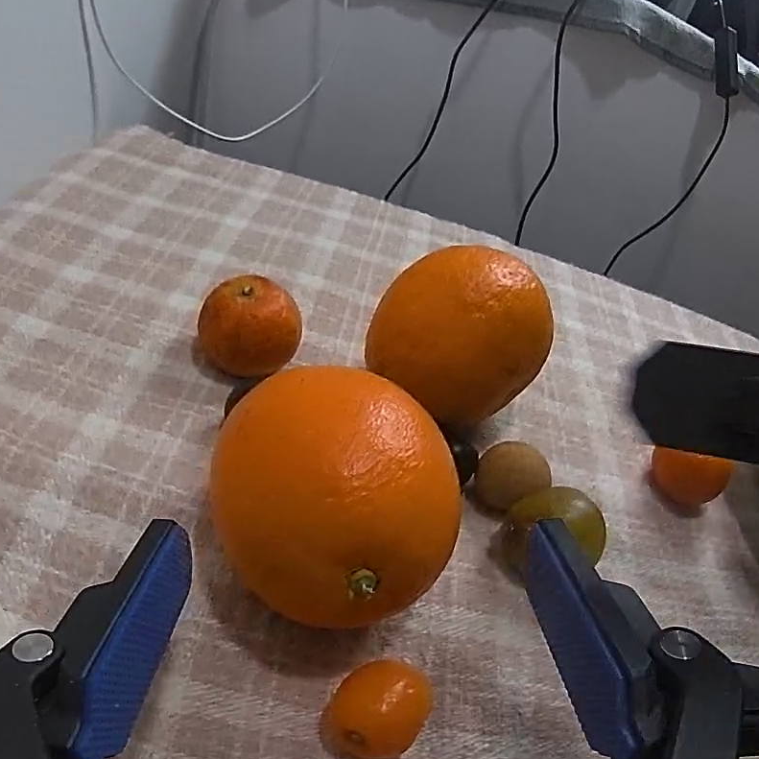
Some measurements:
### How wide is the big orange near 336,500 where the fingers would close on it?
[a] 40 millimetres
[b] 59 millimetres
b

### Please tell me the depth of the big orange near 336,500 as seen from the camera.
[a] 121 millimetres
[b] 62 millimetres
[c] 32 millimetres
a

